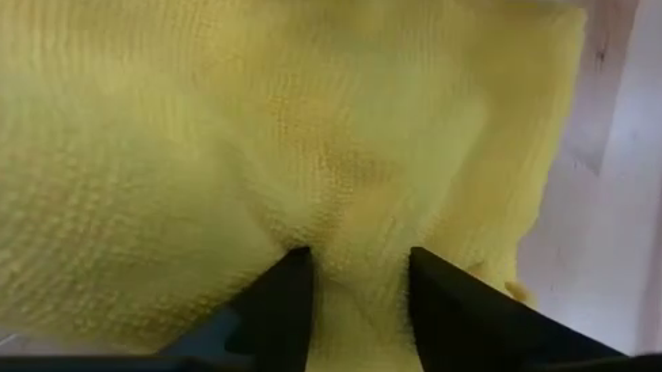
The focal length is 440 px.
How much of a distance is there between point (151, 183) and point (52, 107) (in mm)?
25

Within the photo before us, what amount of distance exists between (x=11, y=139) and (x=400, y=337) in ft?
0.31

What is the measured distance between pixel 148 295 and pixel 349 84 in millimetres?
72

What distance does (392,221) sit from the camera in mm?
113

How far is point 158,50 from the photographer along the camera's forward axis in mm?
101

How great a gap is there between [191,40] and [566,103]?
12.0cm

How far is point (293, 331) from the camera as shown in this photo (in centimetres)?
7.8

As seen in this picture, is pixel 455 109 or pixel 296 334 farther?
pixel 455 109

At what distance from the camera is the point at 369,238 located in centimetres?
11.0

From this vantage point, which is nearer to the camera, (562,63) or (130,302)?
(130,302)

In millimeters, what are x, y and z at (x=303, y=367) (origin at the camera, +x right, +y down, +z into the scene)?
(-6, 38, 91)

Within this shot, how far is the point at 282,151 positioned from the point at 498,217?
0.216ft

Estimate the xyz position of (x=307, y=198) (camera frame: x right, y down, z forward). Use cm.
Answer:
(-0.6, 0.3, 10.8)

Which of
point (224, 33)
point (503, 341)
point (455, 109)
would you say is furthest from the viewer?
point (455, 109)

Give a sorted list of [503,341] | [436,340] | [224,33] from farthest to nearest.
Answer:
[224,33], [436,340], [503,341]

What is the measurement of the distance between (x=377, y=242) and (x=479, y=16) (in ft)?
0.28

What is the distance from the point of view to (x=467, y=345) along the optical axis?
0.07 m

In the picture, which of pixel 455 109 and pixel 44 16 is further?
pixel 455 109

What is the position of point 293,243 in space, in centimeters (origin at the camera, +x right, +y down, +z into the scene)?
(-0.9, 1.4, 10.5)

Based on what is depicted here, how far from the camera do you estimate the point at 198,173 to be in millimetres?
95

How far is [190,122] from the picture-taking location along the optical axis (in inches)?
3.90

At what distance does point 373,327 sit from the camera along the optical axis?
10.7 centimetres

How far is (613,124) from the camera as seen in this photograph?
17.0cm
